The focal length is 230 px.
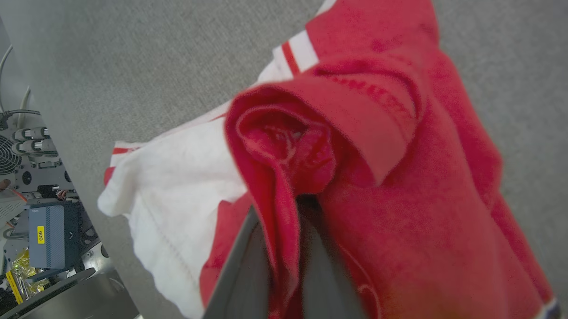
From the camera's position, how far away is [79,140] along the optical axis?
5.82 inches

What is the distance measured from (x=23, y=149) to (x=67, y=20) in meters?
0.350

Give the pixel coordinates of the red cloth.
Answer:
[404, 179]

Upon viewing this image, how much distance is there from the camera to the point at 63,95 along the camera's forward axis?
15.0 cm

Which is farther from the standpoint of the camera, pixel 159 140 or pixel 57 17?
pixel 57 17

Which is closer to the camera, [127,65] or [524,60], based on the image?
[524,60]

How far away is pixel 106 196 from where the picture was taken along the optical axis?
0.123m

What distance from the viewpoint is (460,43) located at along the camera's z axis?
0.101 metres

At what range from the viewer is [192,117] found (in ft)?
0.408

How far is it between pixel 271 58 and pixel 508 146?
115 millimetres

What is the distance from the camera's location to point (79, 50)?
0.144 m

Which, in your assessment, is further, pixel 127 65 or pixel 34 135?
pixel 34 135

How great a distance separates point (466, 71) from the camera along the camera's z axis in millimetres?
101

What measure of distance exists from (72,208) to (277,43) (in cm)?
48.4

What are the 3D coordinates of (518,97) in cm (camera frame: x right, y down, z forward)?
(10.4, -2.7, 9.7)

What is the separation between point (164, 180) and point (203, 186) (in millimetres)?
22

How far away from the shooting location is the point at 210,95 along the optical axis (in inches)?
4.80

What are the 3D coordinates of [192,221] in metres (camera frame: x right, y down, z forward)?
(-0.047, 0.032, 0.118)
